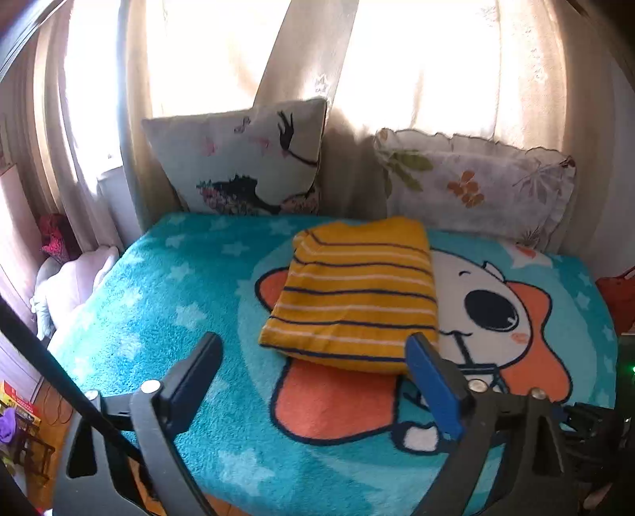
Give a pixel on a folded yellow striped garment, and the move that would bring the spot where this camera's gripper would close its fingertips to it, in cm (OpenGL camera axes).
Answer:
(357, 294), offset (5.0, 0.2, -14.8)

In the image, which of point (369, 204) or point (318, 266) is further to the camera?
point (369, 204)

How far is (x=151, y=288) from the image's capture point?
1.186 ft

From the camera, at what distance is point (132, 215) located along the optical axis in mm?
684

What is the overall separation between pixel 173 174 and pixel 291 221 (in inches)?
10.95

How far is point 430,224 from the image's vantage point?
46.1 centimetres

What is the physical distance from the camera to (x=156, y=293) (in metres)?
0.353

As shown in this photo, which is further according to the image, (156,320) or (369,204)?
(369,204)

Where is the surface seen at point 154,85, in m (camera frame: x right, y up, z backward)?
(-0.374, 0.422, -0.358)

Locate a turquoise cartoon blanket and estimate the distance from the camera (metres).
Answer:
[167,302], 0.339 metres

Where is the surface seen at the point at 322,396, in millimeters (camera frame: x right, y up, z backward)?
(8, -139, -234)

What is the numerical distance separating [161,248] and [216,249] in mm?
137

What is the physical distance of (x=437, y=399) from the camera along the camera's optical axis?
7.5cm

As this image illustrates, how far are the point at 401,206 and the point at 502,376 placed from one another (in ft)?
1.195

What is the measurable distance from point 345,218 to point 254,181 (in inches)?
9.16

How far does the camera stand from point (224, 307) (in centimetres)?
33.4

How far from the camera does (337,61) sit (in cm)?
31.0

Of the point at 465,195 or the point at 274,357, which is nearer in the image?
the point at 274,357

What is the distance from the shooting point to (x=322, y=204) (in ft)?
1.787
